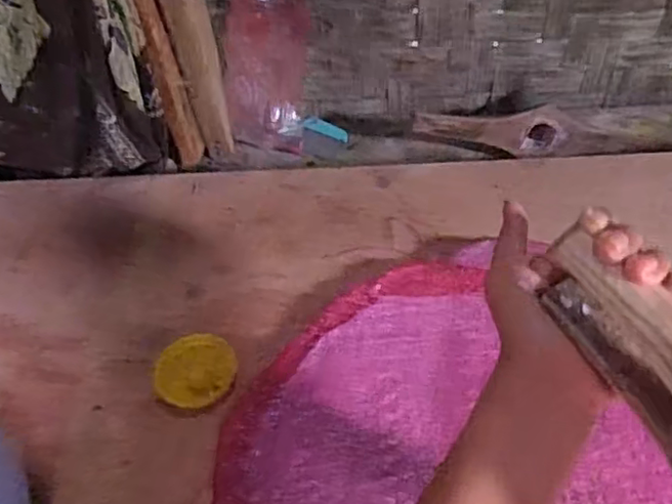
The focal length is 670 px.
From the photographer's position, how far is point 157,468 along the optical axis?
20.00 inches

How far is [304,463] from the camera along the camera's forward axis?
1.589 feet

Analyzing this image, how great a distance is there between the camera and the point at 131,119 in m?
0.656

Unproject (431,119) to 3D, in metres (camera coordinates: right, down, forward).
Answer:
(0.111, -0.150, 0.753)

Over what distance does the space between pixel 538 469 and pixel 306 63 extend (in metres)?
0.576

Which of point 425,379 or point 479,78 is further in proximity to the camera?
point 479,78

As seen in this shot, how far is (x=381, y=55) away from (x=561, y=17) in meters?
0.211

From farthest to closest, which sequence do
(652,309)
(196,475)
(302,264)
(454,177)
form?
(454,177) > (302,264) > (196,475) > (652,309)

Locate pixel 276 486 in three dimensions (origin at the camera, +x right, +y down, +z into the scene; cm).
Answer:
(-4.1, 16.7, 47.6)

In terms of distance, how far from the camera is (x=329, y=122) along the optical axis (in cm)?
82.1

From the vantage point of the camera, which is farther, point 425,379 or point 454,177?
point 454,177

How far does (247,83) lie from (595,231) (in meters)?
0.556

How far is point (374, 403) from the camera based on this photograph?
0.512 m

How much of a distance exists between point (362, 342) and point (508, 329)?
203mm

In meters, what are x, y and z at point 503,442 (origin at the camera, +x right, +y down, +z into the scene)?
(0.087, 0.098, 0.335)

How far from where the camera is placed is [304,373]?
526 mm

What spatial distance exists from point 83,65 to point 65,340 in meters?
0.244

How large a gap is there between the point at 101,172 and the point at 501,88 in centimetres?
47.3

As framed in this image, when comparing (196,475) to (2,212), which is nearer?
(196,475)

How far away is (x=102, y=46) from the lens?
608 millimetres

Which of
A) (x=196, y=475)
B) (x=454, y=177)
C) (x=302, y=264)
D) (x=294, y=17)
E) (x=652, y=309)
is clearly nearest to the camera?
(x=652, y=309)

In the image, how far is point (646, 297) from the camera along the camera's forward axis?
296 mm

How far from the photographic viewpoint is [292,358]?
537 millimetres
